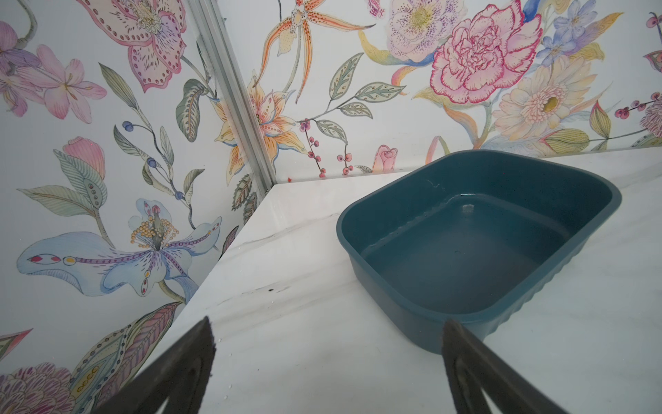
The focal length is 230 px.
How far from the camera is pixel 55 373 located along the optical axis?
0.725ft

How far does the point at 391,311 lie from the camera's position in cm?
19.3

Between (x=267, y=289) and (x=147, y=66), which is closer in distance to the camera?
(x=267, y=289)

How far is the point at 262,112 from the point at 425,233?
396 mm

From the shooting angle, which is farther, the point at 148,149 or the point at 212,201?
the point at 212,201

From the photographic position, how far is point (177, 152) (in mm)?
358

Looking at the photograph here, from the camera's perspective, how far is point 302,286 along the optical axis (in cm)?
27.4

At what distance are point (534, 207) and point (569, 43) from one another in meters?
0.275

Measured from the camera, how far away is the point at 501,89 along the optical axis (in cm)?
39.9

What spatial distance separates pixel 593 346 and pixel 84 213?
1.554 feet

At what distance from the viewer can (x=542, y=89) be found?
0.388 metres

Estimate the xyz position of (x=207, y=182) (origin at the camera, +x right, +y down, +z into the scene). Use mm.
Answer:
(-214, -31, 410)

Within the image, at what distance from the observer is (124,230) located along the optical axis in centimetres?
28.4

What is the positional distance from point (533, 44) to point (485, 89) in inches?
3.12

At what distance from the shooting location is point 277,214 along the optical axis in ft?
1.381

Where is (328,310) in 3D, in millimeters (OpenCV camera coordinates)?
(0, 106, 243)

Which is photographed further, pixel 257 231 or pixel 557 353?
pixel 257 231

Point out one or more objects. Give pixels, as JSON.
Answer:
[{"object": "teal tray", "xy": [393, 314]}]
